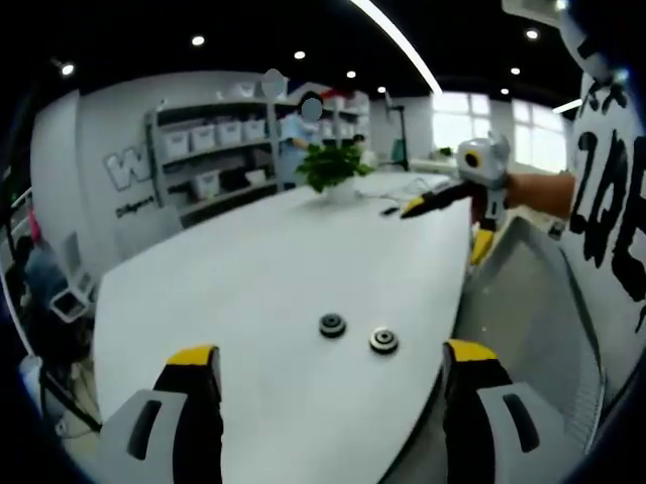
- How far does pixel (352,210) lie from the point of view of this shot?
- 36.0 inches
- Give the 3D distance separating pixel (218,148) and pixel (419,368).
- 92.8 inches
- What's the range from the camera to pixel (251,262)?
- 22.6 inches
- From where this photo was taken, how far away is pixel (218,148)?
- 72.8 inches
